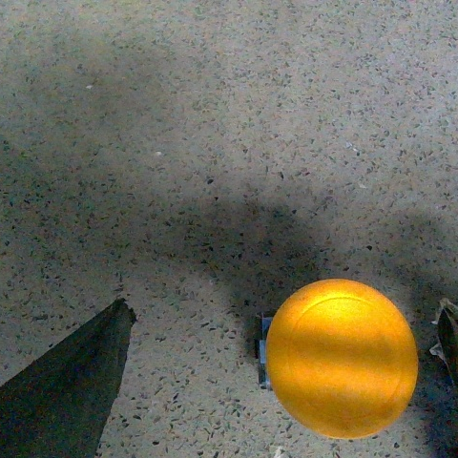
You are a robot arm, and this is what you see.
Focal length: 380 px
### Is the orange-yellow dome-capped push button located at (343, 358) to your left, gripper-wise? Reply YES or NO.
NO

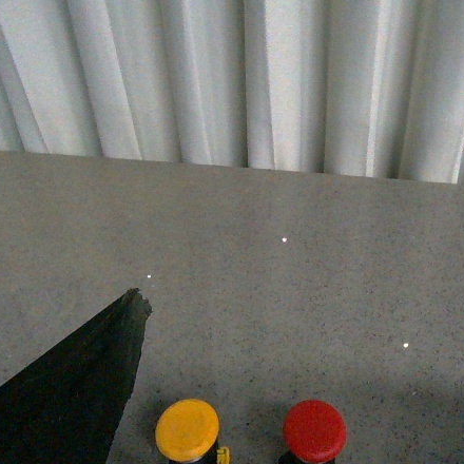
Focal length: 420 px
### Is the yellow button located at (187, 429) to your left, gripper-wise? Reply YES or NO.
YES

